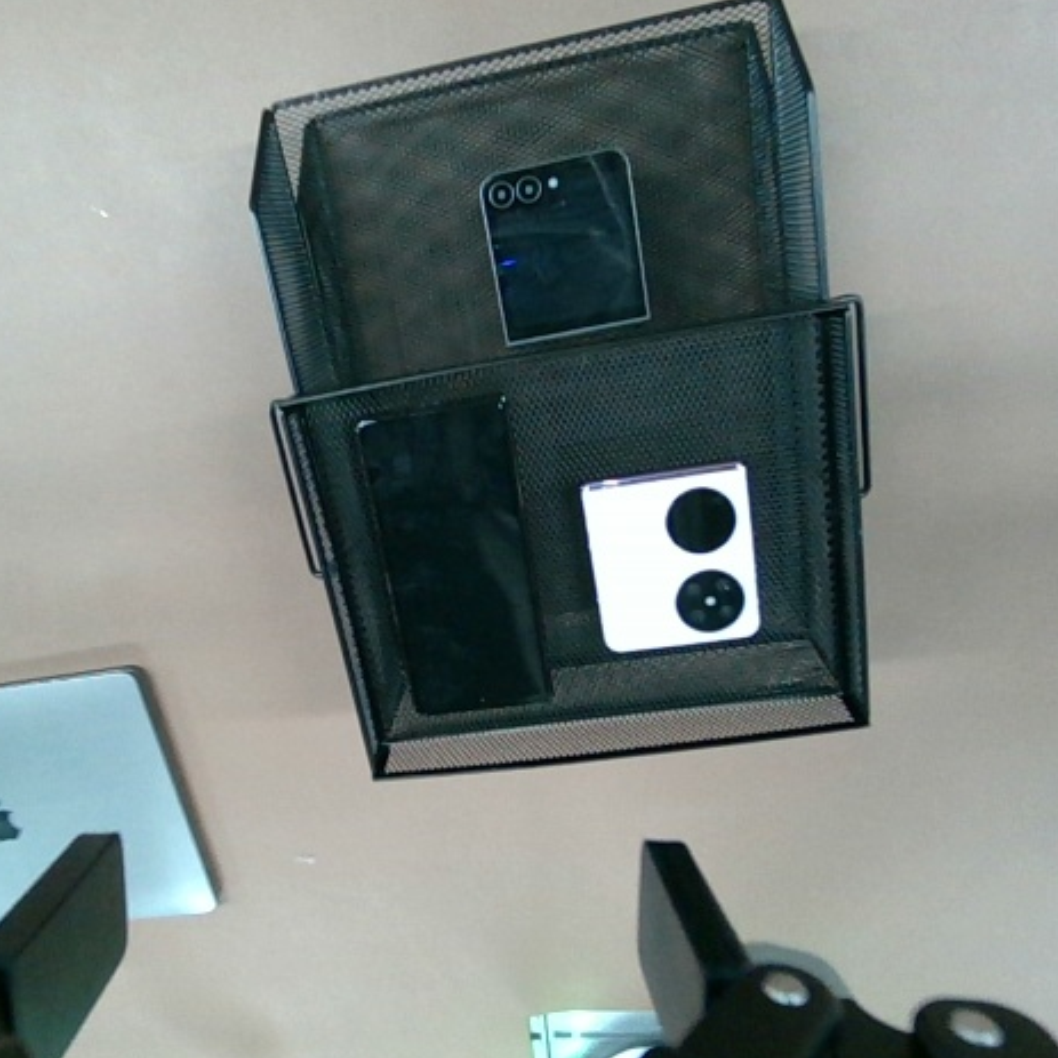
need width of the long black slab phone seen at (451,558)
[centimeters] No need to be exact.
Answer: Approximately 7 cm.
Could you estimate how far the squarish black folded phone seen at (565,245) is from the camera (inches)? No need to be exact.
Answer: Roughly 17 in from the viewpoint.
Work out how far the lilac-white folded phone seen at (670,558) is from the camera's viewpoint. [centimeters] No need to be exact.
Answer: Its depth is about 41 cm.
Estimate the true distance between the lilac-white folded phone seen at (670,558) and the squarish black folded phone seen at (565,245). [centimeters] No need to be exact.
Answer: The distance is about 16 cm.
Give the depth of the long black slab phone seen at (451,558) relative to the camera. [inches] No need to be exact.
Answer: Close to 17 in.
